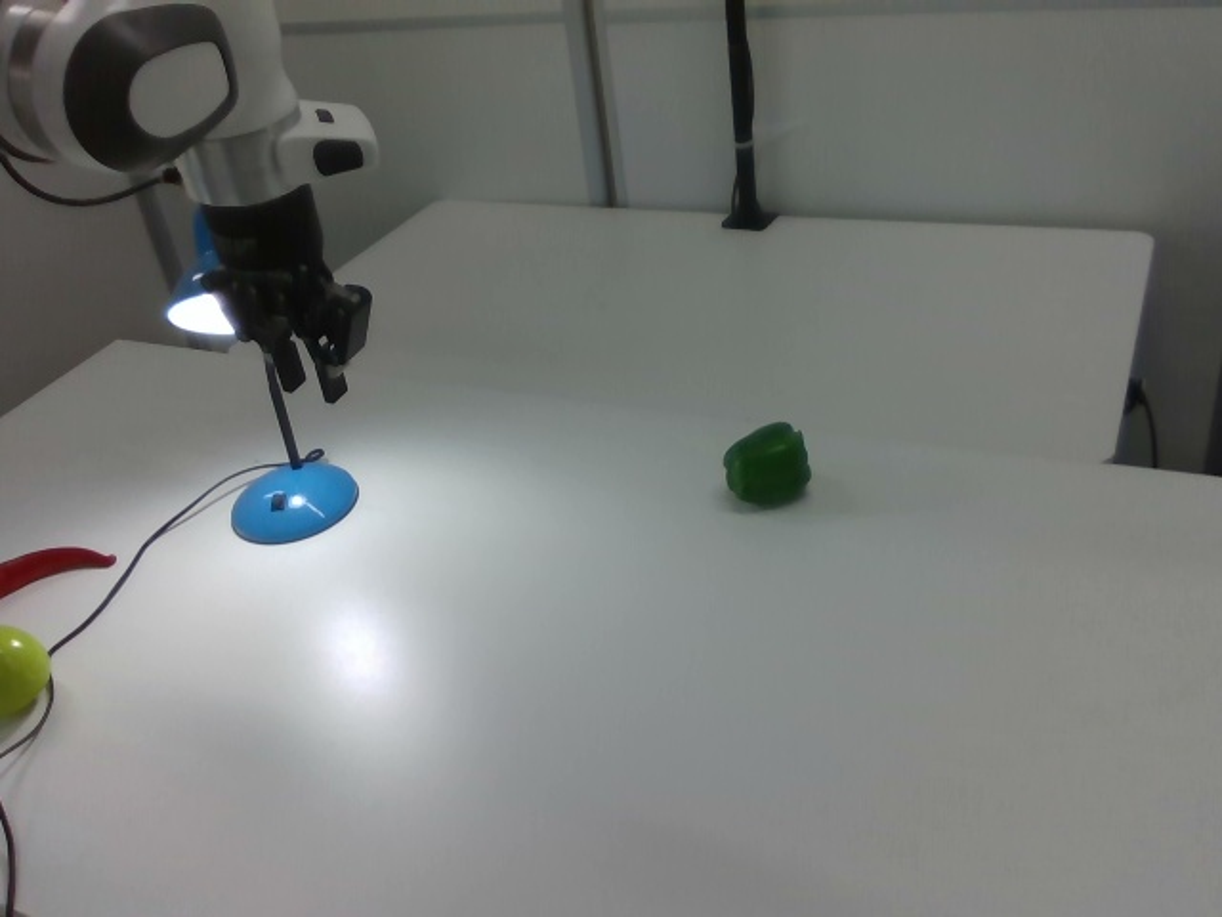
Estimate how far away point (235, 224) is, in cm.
77.4
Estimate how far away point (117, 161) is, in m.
0.65
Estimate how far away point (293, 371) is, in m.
0.91
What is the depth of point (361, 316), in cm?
83.9
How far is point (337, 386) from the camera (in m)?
0.88
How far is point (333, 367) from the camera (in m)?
0.87
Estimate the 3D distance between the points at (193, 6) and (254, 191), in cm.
12.3
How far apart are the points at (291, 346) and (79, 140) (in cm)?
27.9
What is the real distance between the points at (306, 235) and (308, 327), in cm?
7.3
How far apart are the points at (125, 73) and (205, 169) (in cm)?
11.8
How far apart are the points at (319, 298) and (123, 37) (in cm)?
23.6
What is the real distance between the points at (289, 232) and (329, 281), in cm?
5.1
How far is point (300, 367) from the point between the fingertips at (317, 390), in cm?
2.4
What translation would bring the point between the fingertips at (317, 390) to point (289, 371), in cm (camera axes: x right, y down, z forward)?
-2.0, -1.4, -0.8
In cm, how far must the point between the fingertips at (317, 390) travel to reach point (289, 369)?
2.7
